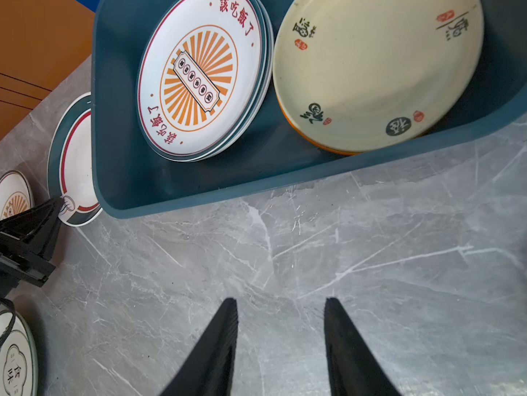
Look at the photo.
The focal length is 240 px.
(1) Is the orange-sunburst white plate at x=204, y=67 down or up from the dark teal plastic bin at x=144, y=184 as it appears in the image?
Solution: Up
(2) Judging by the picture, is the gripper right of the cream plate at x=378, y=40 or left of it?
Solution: Left
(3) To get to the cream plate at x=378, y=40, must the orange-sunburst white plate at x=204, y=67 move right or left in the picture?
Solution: Right
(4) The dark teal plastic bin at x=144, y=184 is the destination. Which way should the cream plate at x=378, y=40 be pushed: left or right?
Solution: Left
